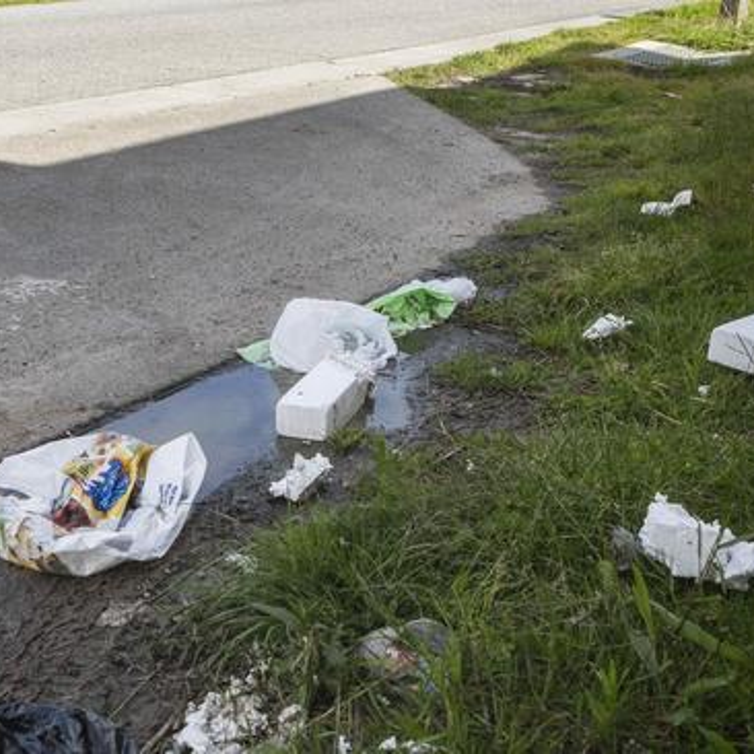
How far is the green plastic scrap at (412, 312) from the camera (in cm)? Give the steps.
Edge pixels: (388, 327), (454, 298)
Real size ≈ 28.5 cm
Size in the image = √((454 - 388)² + (327 - 298)²) = 72 px
Focal length ≈ 1250 px
Depth = focal length · real size / size in the image = 1250 · 28.5 / 72 = 494.8 cm
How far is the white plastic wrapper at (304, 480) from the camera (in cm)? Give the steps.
Edge pixels: (321, 453), (282, 498)
Real size ≈ 17.0 cm
Size in the image = √((321 - 282)² + (498 - 453)²) = 60 px
Depth = focal length · real size / size in the image = 1250 · 17.0 / 60 = 354.2 cm
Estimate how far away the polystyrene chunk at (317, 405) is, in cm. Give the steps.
Edge pixels: (284, 436), (356, 369)
Real size ≈ 30.6 cm
Size in the image = √((356 - 284)² + (436 - 369)²) = 98 px
Depth = focal length · real size / size in the image = 1250 · 30.6 / 98 = 390.3 cm
